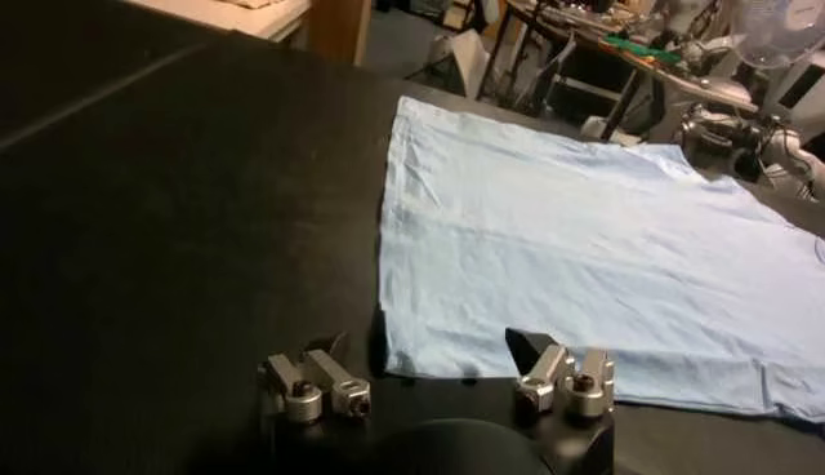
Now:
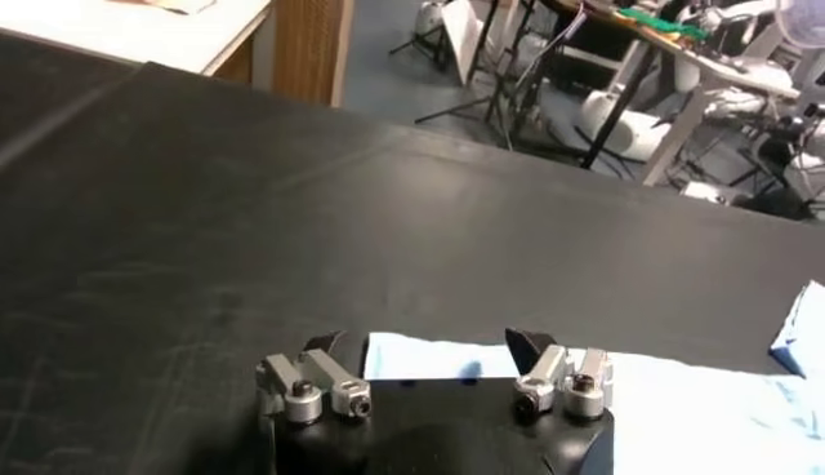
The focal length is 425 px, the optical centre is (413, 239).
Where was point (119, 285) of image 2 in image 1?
[235, 113]
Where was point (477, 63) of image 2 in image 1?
[484, 90]
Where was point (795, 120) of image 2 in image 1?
[754, 130]
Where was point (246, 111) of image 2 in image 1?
[295, 59]
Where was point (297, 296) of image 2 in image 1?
[327, 131]
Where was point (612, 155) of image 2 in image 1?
hidden
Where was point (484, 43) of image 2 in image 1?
[490, 72]
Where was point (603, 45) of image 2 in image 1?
[603, 77]
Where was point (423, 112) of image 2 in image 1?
hidden
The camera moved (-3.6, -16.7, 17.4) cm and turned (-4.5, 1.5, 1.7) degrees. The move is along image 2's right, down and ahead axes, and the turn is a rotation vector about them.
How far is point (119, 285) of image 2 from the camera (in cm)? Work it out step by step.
Same point in image 1: (235, 113)
Lens distortion: small
Without the rotation = (235, 113) rotated by (4.5, -1.5, -1.7) degrees = (212, 80)
Disparity in y = 80 − 285 = -205 px
Pixels from centre = 80 − 239 = -159 px
Depth = (focal length × move down − pixels from centre × move ahead) ÷ disparity = (425 × (-16.7) − (-159) × 17.4) ÷ (-205) = (-7097.5 − (-2766.6)) ÷ (-205) = -4330.9 ÷ (-205) = 21.1 cm
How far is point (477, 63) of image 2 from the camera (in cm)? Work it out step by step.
Same point in image 1: (484, 90)
Lens distortion: small
Without the rotation = (484, 90) rotated by (4.5, -1.5, -1.7) degrees = (470, 50)
Disparity in y = 50 − 63 = -13 px
Pixels from centre = 50 − 239 = -189 px
Depth = (focal length × move down − pixels from centre × move ahead) ÷ disparity = (425 × (-16.7) − (-189) × 17.4) ÷ (-13) = (-7097.5 − (-3288.6)) ÷ (-13) = -3808.9 ÷ (-13) = 293.0 cm
